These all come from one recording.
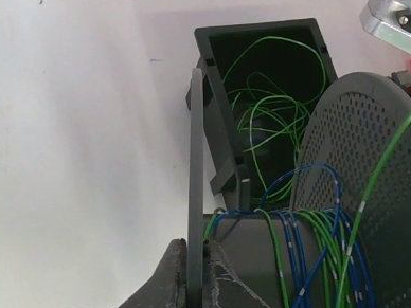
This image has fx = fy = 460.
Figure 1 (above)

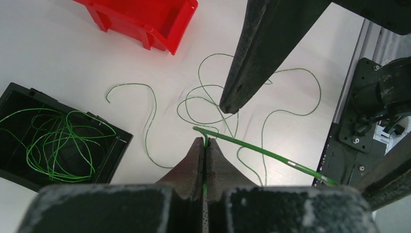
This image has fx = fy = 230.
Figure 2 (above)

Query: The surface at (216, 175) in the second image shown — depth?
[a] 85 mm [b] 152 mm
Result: a
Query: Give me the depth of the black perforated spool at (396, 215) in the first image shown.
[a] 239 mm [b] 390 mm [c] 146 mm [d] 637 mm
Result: c
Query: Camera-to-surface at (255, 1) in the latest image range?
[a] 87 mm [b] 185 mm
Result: a
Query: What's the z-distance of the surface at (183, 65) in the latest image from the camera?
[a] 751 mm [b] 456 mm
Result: b
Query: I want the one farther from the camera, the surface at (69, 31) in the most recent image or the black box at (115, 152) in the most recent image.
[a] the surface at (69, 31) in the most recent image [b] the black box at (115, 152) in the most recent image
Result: a
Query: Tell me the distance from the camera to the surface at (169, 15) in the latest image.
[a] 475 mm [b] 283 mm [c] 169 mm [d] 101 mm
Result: a
